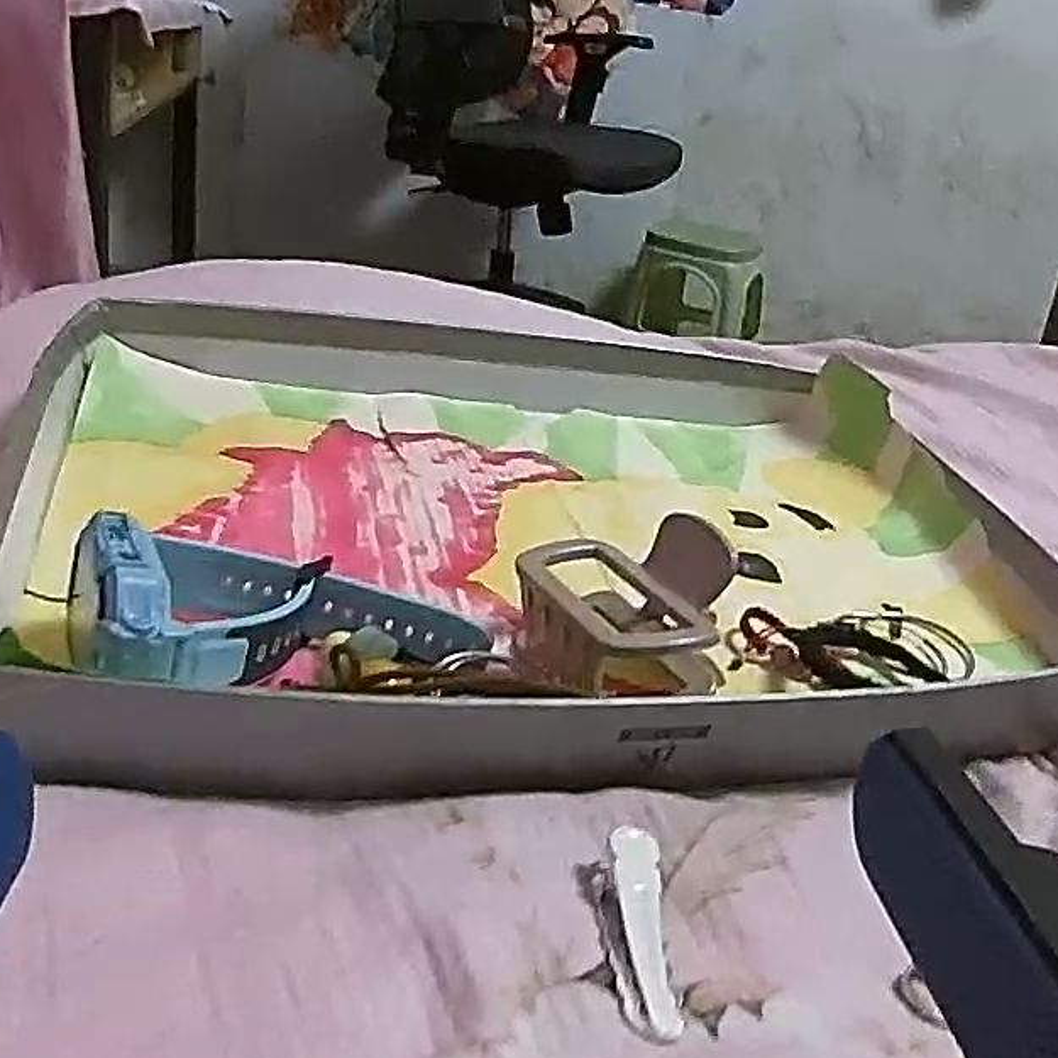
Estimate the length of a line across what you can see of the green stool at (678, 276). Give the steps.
Real size ≈ 29.2 cm
Edges: (627, 272), (764, 284)
Apparent size = √((764 − 627)² + (284 − 272)²) = 138 px
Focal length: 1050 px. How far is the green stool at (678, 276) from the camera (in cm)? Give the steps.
Distance from the camera = focal length × real size / apparent size = 1050 × 29.2 / 138 = 222.2 cm
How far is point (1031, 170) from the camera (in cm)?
237.8
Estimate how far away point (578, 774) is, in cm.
23.9
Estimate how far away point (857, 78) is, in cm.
225.0
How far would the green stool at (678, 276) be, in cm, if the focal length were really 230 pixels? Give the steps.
Distance from the camera = focal length × real size / apparent size = 230 × 29.2 / 138 = 48.7 cm
